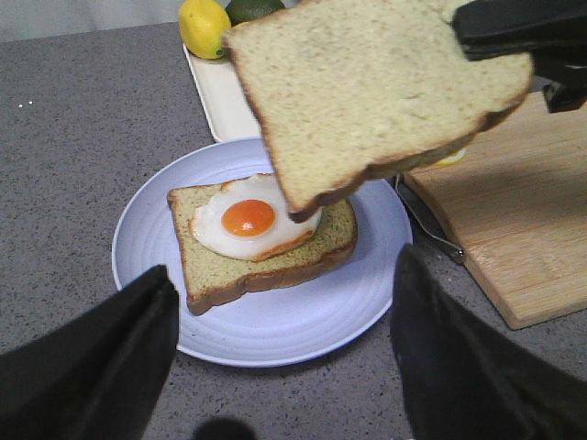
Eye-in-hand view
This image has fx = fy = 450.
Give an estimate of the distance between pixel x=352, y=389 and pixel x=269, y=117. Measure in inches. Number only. 7.1
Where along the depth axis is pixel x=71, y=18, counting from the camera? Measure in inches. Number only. 25.2
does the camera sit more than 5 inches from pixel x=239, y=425 Yep.
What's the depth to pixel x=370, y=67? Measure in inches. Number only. 9.0
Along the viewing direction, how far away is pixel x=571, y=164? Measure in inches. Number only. 16.3
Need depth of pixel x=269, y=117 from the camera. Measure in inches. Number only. 8.9
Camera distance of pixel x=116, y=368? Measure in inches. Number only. 3.1
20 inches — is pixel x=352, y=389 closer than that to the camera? Yep.
